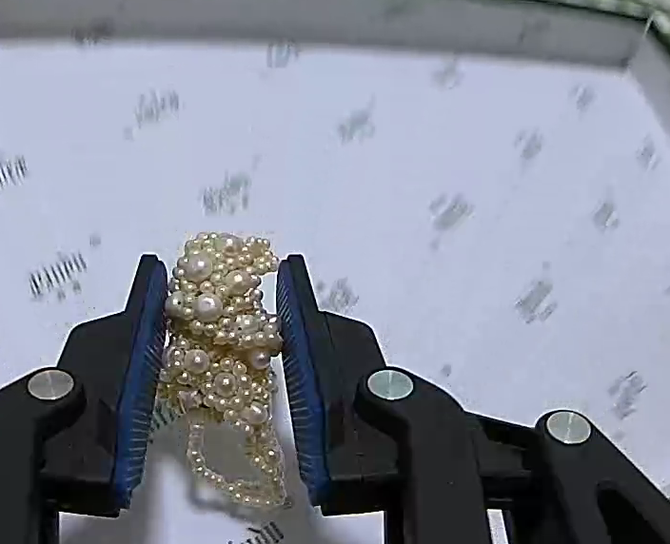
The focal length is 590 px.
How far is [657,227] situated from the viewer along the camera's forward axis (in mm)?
226

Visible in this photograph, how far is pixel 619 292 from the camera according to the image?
20.2 cm

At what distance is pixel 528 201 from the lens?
21.3cm

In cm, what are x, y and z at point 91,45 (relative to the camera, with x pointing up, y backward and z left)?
(8.5, -19.7, 9.2)

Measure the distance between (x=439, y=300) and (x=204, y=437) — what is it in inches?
3.31

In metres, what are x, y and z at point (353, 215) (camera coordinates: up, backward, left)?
(0.018, -0.189, -0.006)

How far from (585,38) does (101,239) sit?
24.7 cm

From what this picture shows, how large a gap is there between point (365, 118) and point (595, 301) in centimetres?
11.0

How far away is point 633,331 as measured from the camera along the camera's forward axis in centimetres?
19.5

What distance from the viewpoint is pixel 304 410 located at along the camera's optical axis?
86 mm

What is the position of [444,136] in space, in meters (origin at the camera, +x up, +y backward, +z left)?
(0.050, -0.219, -0.043)

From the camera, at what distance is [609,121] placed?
0.256 metres

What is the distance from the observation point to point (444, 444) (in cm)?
7.5

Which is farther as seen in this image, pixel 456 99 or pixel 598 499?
pixel 456 99

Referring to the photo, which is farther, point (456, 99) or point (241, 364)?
point (456, 99)

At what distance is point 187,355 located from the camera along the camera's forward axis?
4.56 inches

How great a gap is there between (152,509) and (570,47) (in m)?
0.271

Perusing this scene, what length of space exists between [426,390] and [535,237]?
138 mm

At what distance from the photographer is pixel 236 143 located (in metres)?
0.192

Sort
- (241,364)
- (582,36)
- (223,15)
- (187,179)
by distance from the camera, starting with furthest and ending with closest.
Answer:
(582,36), (223,15), (187,179), (241,364)

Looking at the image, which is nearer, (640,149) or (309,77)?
(309,77)

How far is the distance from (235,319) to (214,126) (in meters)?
0.097

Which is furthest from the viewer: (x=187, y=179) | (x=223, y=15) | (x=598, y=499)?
(x=223, y=15)
